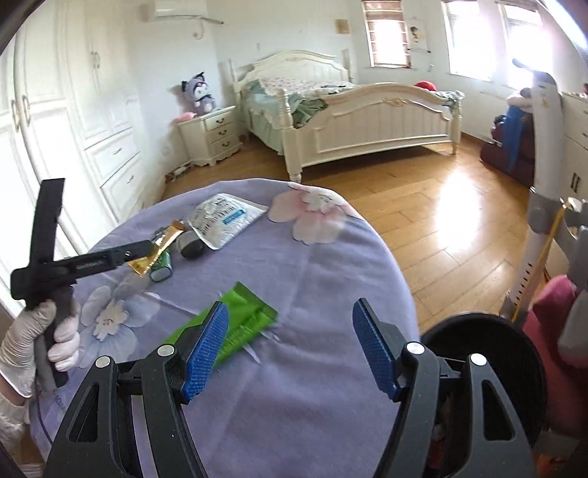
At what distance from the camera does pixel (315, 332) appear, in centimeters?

17.4 centimeters

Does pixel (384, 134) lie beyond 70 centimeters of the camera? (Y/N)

Y

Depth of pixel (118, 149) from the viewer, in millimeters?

1158 millimeters

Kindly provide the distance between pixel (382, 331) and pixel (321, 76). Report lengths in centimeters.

380.5 centimeters

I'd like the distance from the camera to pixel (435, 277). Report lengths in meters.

0.842 meters

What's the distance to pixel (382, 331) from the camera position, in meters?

0.085 meters

